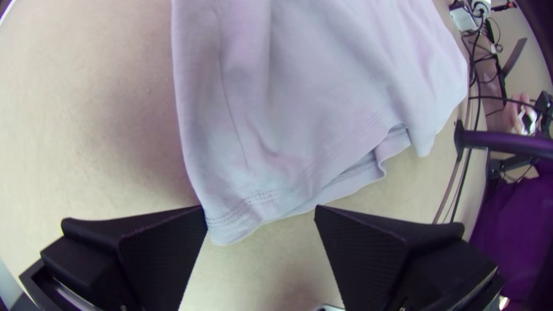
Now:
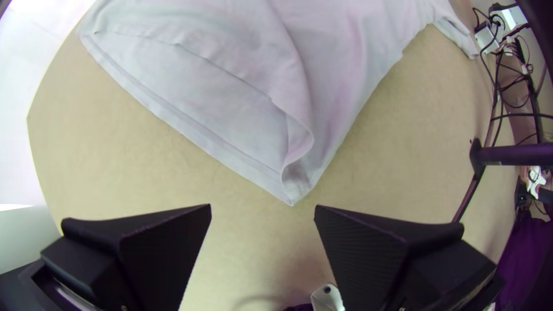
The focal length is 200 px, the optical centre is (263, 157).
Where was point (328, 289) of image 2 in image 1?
[323, 310]
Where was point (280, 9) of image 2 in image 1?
out of view
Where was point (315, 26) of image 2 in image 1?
out of view
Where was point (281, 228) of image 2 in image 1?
[260, 269]
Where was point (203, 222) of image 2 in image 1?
on the gripper
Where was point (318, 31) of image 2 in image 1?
out of view
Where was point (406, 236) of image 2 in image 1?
on the gripper
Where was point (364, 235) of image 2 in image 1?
on the gripper
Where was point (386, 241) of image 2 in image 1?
on the gripper
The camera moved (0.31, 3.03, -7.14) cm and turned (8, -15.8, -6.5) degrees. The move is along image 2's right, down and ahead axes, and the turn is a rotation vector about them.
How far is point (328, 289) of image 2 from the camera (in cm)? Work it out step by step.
Same point in image 1: (323, 310)
Lens distortion: too large to triangulate
Depth by eye ~ 17.7 cm
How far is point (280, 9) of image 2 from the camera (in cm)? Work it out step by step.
Same point in image 1: out of view, so can't triangulate
Depth by eye ~ 18.7 cm
